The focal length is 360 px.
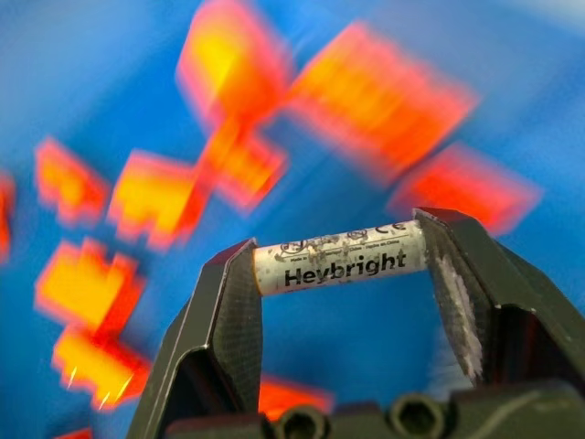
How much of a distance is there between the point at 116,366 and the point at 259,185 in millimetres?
89

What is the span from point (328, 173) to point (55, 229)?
0.123 metres

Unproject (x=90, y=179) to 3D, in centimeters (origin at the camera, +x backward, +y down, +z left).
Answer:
(-16.2, -1.8, 9.0)

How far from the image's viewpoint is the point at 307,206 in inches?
6.02

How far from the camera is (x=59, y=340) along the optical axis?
144 mm

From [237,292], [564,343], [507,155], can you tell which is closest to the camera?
[564,343]

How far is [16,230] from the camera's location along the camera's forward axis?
0.159 meters

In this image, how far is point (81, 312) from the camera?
137 millimetres

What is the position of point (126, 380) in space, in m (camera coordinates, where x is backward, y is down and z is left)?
(-0.130, 0.059, 0.059)

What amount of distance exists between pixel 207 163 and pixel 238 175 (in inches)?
0.59

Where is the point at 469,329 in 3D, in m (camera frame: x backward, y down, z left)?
(-0.069, 0.021, -0.035)

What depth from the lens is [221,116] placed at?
16.3 centimetres

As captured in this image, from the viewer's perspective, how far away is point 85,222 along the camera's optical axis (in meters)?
0.157

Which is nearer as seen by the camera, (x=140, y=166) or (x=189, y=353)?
(x=189, y=353)

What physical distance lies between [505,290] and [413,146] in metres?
0.096

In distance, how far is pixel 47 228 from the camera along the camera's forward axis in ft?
0.519

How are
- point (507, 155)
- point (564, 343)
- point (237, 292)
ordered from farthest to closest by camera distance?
point (507, 155)
point (237, 292)
point (564, 343)

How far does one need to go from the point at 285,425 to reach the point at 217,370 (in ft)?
0.049

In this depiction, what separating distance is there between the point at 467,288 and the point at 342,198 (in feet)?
0.284

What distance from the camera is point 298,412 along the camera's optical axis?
60mm

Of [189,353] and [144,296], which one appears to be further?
[144,296]

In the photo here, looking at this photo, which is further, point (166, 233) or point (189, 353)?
point (166, 233)

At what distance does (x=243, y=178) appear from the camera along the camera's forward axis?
0.158 m
